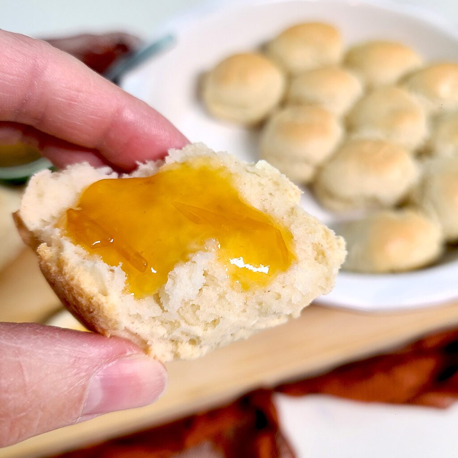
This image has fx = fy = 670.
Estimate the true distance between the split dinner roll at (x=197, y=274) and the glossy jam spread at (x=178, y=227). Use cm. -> 1.0 centimeters
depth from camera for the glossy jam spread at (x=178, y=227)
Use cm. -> 12.1 centimeters
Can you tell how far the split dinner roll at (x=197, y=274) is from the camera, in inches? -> 4.7 inches
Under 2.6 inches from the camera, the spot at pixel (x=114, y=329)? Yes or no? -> No
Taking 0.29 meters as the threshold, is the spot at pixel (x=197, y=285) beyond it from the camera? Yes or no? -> No
